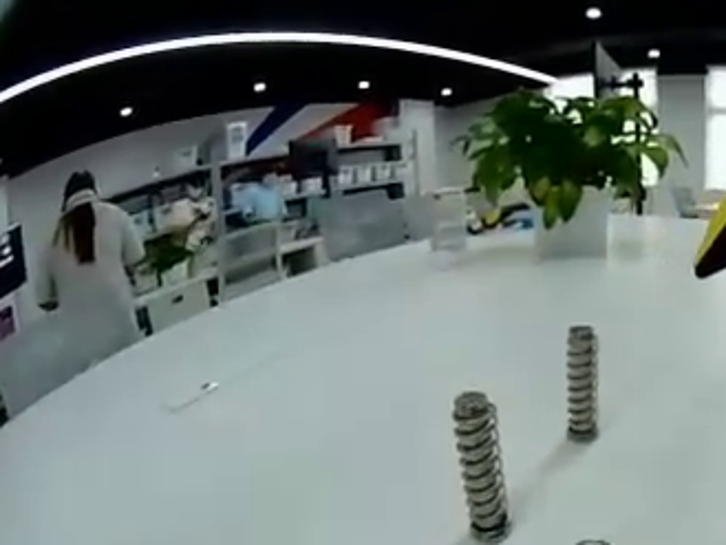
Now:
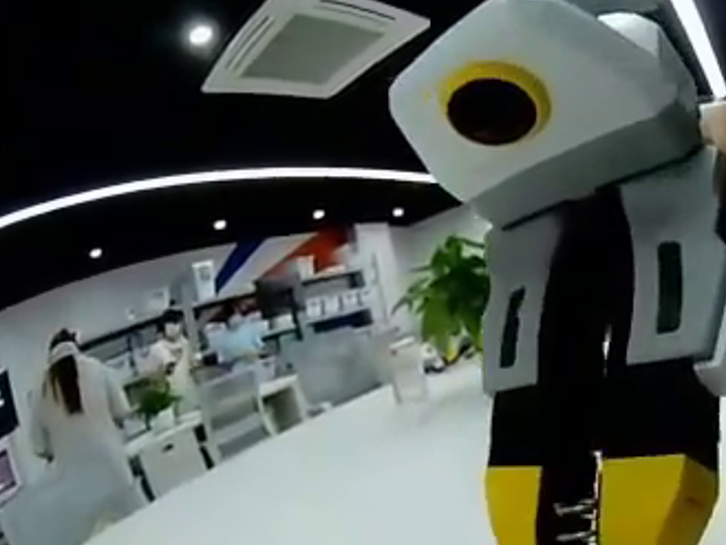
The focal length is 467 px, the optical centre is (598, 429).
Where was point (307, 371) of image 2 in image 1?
[332, 235]
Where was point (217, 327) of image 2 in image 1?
[243, 186]
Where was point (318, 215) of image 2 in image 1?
[364, 85]
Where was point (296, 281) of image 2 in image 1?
[332, 146]
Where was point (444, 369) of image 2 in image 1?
[481, 231]
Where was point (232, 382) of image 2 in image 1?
[253, 238]
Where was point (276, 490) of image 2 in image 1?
[291, 316]
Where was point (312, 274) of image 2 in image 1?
[348, 143]
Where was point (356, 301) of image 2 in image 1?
[389, 173]
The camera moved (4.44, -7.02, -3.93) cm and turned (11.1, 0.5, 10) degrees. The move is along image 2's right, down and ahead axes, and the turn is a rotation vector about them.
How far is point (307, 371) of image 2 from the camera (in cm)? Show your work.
In image 1: (332, 235)
Lens distortion: too large to triangulate
Depth ≈ 233.9 cm
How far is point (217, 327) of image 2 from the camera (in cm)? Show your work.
In image 1: (243, 186)
Lens distortion: too large to triangulate
Depth ≈ 356.5 cm
